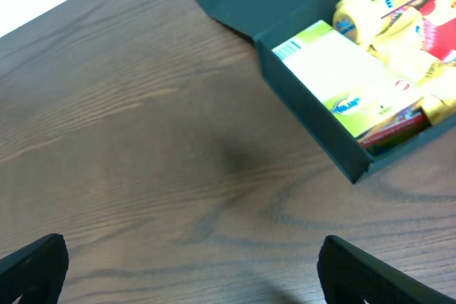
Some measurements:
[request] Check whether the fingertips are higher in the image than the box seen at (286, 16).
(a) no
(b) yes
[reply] a
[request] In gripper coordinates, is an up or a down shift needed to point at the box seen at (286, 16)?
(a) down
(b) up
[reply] b
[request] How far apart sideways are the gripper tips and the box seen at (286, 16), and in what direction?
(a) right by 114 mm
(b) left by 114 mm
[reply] a
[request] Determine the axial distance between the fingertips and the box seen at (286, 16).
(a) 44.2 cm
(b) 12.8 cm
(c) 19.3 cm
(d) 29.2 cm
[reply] d
